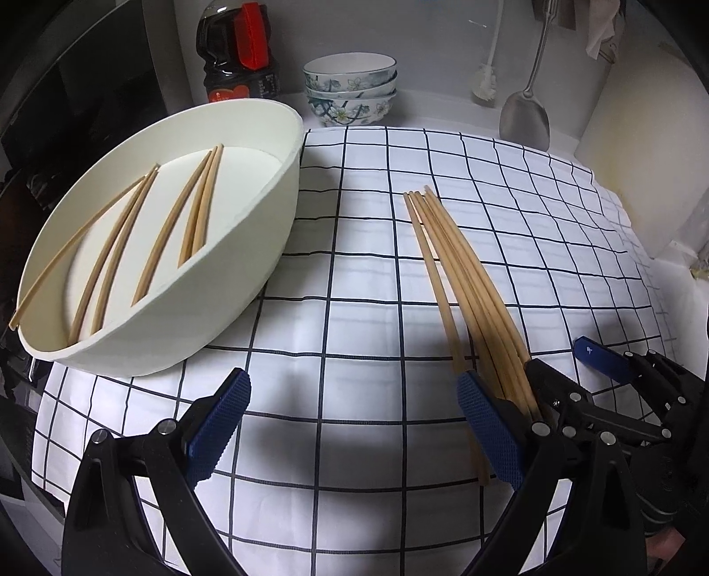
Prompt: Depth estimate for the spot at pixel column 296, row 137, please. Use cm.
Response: 14.5 cm

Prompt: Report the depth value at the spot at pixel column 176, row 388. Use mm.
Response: 141 mm

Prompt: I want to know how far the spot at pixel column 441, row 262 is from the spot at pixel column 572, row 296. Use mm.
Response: 133 mm

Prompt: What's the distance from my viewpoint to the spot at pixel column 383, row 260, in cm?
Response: 19.8 cm

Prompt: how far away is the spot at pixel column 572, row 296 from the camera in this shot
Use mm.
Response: 187 mm

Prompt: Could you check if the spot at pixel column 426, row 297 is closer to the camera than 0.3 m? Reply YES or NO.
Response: YES

